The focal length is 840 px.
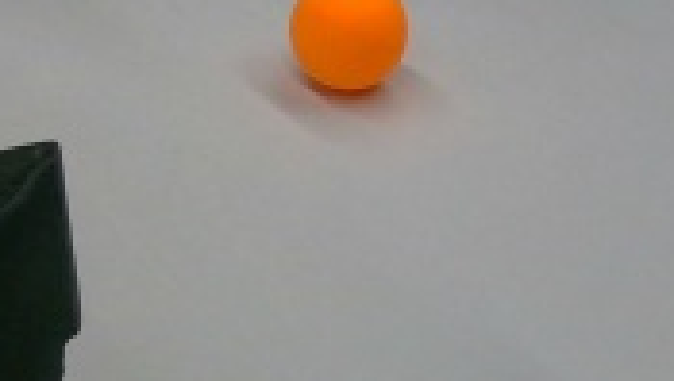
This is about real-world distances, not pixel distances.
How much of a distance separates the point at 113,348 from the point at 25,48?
0.139 m

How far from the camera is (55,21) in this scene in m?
0.308

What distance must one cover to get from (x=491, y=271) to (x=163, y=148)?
4.09 inches

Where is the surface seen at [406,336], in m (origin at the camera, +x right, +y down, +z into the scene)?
(0.018, 0.036, 0.208)

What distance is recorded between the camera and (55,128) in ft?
0.847

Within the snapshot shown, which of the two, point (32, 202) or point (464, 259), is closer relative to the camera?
point (32, 202)

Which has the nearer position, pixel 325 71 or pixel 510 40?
pixel 325 71

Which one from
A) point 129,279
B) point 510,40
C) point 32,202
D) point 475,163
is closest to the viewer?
point 32,202

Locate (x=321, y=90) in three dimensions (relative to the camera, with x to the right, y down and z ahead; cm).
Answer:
(-0.5, -3.5, 29.1)

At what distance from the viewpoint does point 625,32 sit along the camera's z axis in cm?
35.6

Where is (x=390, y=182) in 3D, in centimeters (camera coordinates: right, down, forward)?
(1.7, -0.3, 25.6)

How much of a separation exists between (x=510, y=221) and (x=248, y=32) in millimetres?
130

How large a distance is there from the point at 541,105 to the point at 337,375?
14.6 cm

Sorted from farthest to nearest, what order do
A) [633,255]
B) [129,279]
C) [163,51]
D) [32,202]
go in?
[163,51], [633,255], [129,279], [32,202]

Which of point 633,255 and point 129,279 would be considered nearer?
point 129,279

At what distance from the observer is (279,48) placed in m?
0.312

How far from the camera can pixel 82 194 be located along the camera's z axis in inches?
9.33

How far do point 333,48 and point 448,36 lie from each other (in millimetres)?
82

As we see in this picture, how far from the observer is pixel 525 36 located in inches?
13.50

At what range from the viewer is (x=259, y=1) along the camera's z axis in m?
0.338

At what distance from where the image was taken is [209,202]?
9.43 inches

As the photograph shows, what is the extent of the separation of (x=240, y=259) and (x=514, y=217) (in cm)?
8.2

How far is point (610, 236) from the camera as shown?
0.246 m
